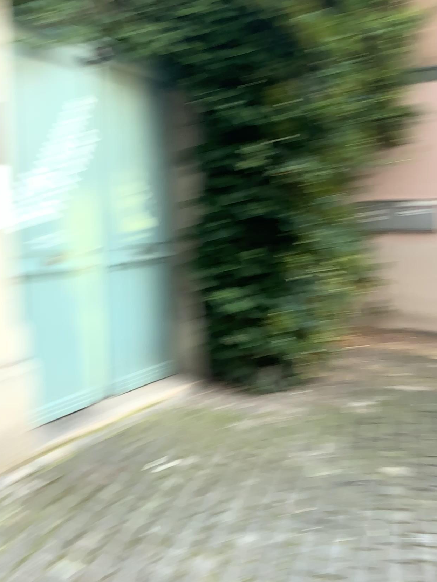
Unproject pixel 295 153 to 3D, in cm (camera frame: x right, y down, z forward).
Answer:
(50, -89, 360)

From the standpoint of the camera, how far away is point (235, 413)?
3.40 meters

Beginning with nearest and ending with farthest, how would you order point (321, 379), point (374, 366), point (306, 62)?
1. point (306, 62)
2. point (321, 379)
3. point (374, 366)

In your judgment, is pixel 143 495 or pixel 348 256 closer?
pixel 143 495

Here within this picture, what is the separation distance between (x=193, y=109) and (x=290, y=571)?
2.70 m

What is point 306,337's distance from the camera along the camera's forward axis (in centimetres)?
384

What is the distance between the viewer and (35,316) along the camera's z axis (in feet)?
10.6

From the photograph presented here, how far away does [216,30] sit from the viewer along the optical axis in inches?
135

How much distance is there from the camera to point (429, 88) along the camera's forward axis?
348 cm

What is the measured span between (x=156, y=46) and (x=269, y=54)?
0.74m

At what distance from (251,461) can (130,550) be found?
2.95 ft

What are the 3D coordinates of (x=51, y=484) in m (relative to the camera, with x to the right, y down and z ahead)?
(-0.77, 0.89, 2.58)

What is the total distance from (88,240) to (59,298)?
38cm

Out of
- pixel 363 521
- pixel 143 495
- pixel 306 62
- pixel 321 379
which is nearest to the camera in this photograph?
pixel 363 521

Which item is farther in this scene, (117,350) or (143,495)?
(117,350)

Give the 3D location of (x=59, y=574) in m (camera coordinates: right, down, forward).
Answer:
(-0.54, 0.96, 1.92)

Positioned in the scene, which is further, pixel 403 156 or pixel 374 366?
pixel 374 366

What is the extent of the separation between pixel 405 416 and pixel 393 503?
43.2 inches

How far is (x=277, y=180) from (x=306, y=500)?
2.08m

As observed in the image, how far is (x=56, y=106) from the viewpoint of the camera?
126 inches

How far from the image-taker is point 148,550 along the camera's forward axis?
2040 mm

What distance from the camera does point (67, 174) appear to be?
3303 mm

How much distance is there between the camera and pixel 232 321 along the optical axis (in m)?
3.96
